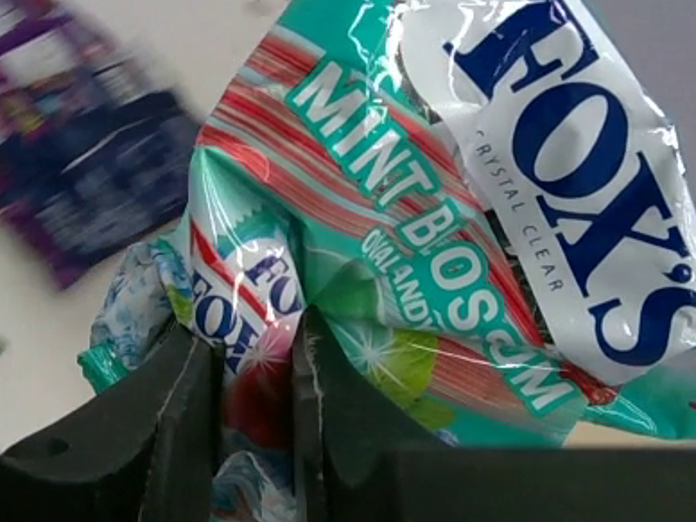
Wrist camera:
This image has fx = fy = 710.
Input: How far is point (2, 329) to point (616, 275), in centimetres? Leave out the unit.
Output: 51.3
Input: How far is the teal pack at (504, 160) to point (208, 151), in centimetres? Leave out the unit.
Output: 5.1
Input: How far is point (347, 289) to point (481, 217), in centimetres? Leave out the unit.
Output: 2.7
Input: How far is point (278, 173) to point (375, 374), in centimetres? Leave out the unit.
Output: 4.3
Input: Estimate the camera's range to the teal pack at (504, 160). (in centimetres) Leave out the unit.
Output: 12.4
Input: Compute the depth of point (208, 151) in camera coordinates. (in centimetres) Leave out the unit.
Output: 11.7
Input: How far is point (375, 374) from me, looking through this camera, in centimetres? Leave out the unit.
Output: 13.4
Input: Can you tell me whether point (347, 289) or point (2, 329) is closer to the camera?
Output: point (347, 289)
